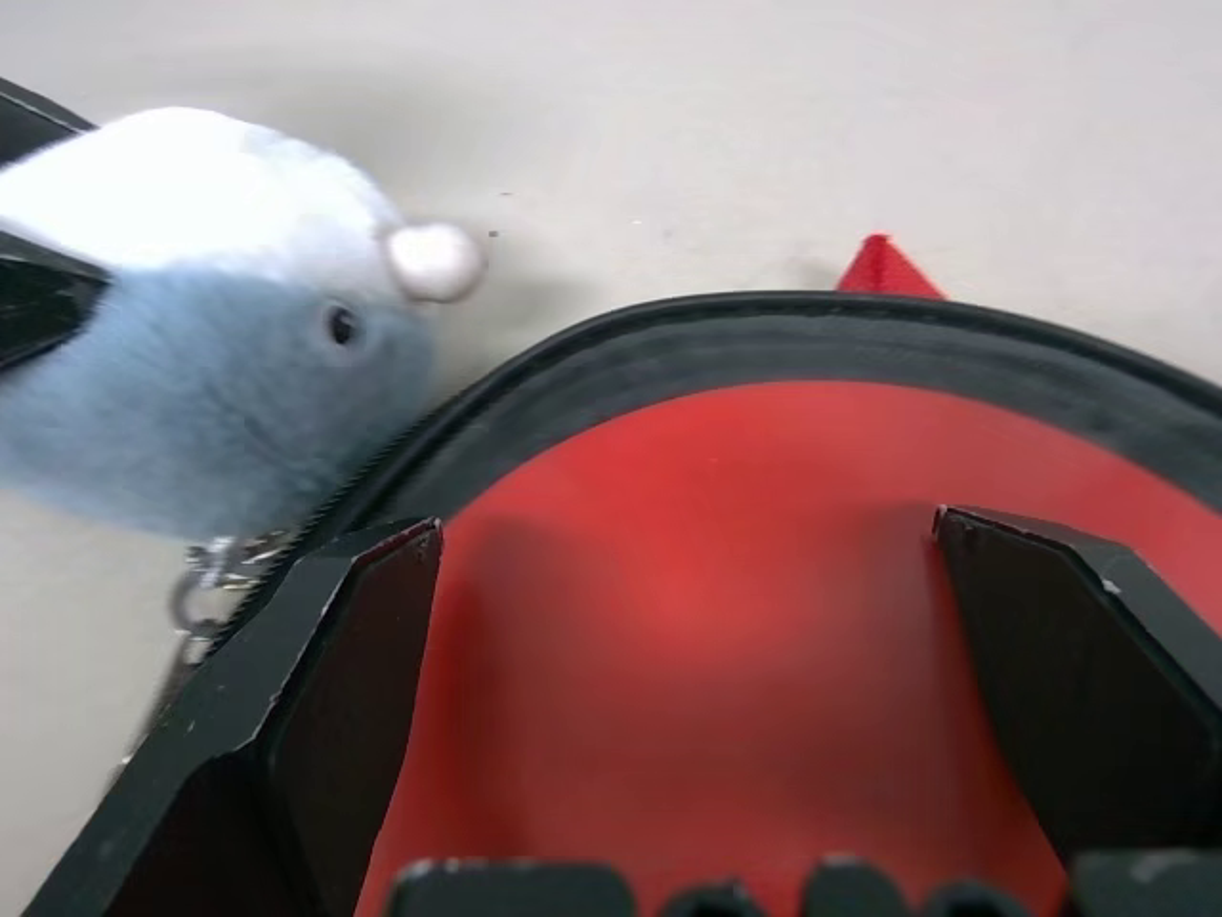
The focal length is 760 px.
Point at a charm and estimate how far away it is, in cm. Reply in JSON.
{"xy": [193, 384], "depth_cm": 10.4}
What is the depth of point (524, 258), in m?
0.173
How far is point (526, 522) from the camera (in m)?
0.113
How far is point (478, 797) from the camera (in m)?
0.092
